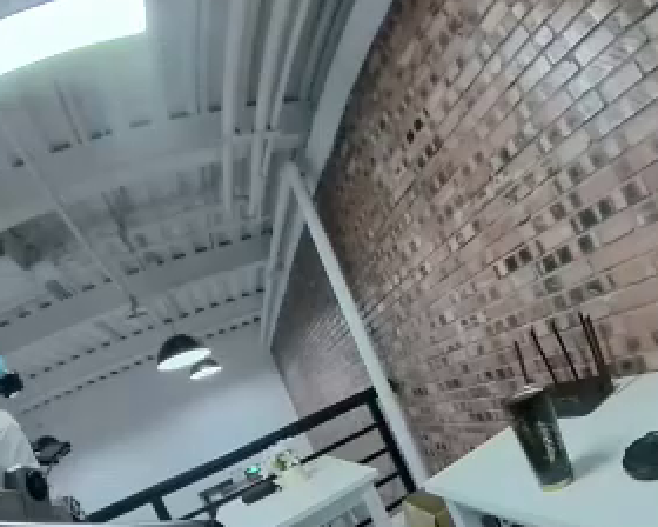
depth from camera for the spot at 320,212
Answer: It's about 8.3 feet away.
Based on this photo, what's the distance between the spot at 576,219 and the spot at 464,271?
Answer: I get 1.7 feet.
As seen in the photo, which lies farther from the camera: the spot at 137,245 or the spot at 428,205?
Answer: The spot at 137,245, it's more distant.
the camera and the spot at 464,271 more than 6 feet apart? Return a boolean.
Answer: false
Tell me which of the spot at 388,288 and the spot at 576,219 is more distant from the lens.
Answer: The spot at 388,288 sits farther back.
What is the distance between the camera and the spot at 191,278?
Answer: Its depth is about 12.4 feet.
need distance the spot at 191,278 to the spot at 320,212
Answer: About 6.2 feet, straight-line.
